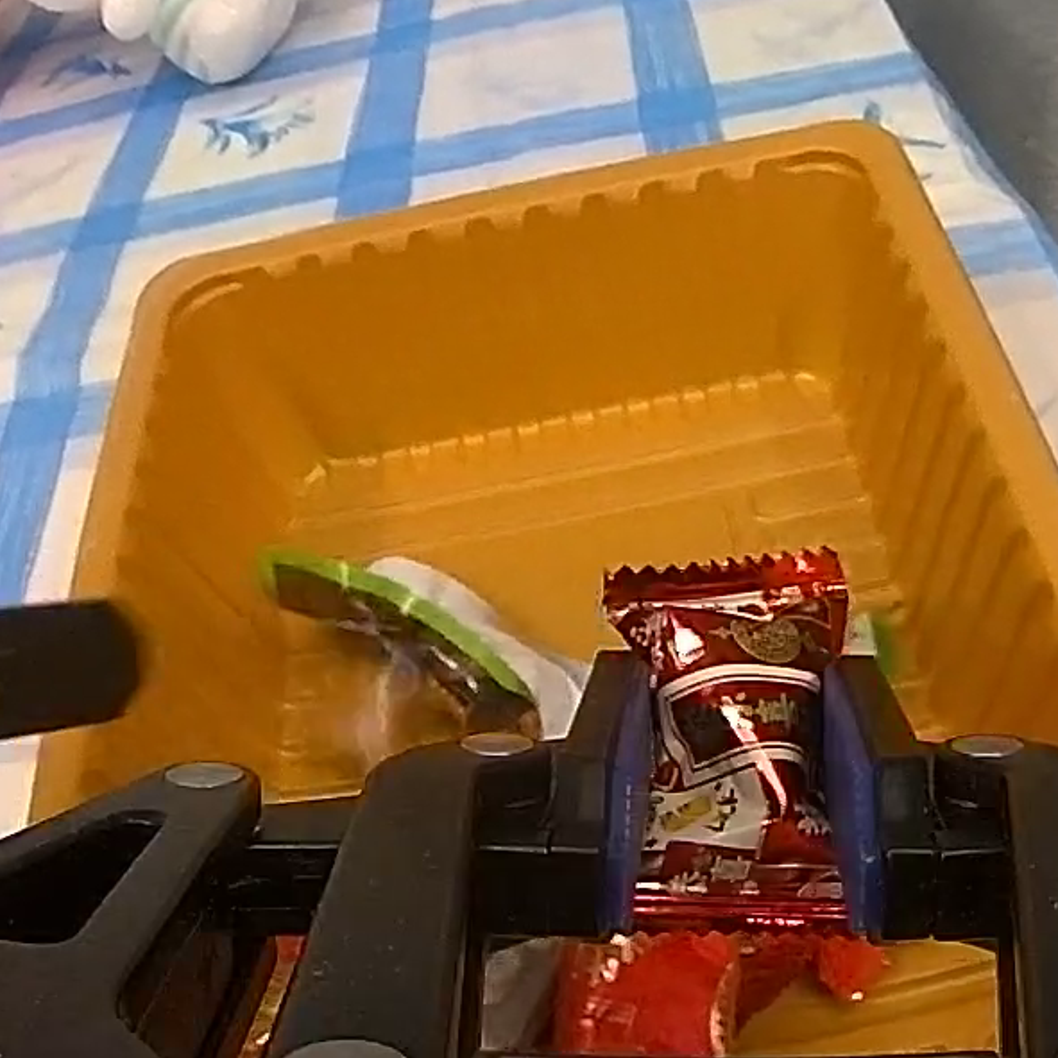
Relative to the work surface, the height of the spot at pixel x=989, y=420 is 63 mm.
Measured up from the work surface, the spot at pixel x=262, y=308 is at 50 mm.
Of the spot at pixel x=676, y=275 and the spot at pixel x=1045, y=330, the spot at pixel x=676, y=275 is higher.
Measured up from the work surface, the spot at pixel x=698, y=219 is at 49 mm.
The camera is 267 mm above the work surface.
